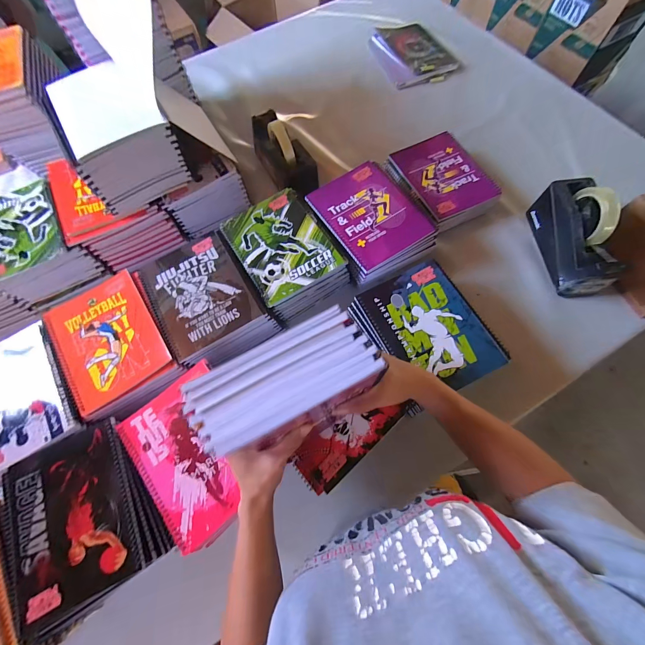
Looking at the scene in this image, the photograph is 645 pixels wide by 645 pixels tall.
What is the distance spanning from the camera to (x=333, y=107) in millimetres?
758

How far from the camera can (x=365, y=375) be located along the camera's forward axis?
24.2cm

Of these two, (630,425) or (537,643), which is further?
(630,425)

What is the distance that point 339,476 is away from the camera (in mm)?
388

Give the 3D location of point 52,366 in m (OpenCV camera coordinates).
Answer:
(-0.418, 0.067, 0.455)

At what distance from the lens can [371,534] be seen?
0.903 ft

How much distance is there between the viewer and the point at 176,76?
0.58 metres

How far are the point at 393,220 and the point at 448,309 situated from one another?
18.8cm

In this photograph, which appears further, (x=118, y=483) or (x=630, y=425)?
(x=630, y=425)

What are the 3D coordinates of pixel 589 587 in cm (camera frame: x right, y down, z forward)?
(15.9, 15.8, 17.5)

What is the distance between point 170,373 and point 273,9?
2066 millimetres

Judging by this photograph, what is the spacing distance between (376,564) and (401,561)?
0.074 feet

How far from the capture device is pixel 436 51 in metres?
0.77

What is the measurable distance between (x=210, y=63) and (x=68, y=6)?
396 millimetres

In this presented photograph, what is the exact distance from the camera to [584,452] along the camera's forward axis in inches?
45.97

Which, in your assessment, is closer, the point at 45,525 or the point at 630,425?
the point at 45,525

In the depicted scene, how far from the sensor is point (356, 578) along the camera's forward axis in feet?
0.78

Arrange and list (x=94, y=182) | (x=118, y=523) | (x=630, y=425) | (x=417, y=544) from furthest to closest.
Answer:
1. (x=630, y=425)
2. (x=94, y=182)
3. (x=118, y=523)
4. (x=417, y=544)

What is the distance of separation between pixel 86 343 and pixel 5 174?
2.018 ft

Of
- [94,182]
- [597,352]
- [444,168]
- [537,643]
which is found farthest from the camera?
[444,168]

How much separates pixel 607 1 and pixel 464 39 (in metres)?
0.66

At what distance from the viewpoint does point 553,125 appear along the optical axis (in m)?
0.69

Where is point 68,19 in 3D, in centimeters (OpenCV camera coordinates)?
(-39.3, -46.9, 45.6)
